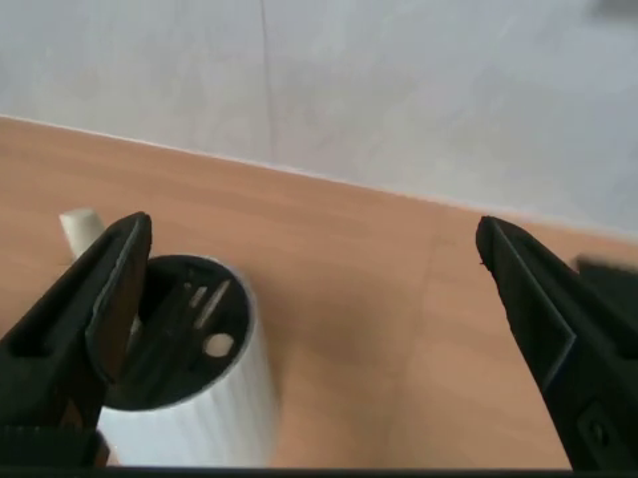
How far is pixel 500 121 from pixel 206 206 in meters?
0.485

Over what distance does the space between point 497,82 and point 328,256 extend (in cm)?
33.5

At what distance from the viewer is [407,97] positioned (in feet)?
2.164

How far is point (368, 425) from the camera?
0.463 m

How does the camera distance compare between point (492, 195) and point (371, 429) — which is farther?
point (492, 195)

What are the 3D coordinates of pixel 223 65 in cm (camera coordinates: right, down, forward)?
(-16.4, -29.8, 72.8)

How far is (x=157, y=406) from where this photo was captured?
0.266m

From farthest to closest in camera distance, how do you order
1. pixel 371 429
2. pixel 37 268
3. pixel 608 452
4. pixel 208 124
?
pixel 208 124 > pixel 37 268 > pixel 371 429 > pixel 608 452

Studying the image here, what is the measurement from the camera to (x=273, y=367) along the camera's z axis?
513mm

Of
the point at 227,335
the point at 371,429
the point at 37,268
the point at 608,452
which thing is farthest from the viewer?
the point at 37,268

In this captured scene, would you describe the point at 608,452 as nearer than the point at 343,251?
Yes

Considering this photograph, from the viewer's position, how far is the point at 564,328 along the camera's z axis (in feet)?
0.284

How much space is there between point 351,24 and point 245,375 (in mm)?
514

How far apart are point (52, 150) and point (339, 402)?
32.75 inches

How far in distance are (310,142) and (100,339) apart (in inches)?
28.26

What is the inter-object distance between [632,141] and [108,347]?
70.6 centimetres

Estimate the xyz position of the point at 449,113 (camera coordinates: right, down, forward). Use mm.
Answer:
(191, -186, 655)

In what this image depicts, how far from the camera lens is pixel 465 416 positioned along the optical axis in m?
0.474

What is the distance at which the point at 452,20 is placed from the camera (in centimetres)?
57.3

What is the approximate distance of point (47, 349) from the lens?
72 mm

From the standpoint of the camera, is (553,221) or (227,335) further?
(553,221)

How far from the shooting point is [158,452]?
287mm

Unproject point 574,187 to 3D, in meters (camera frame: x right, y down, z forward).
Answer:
(0.378, -0.076, 0.670)
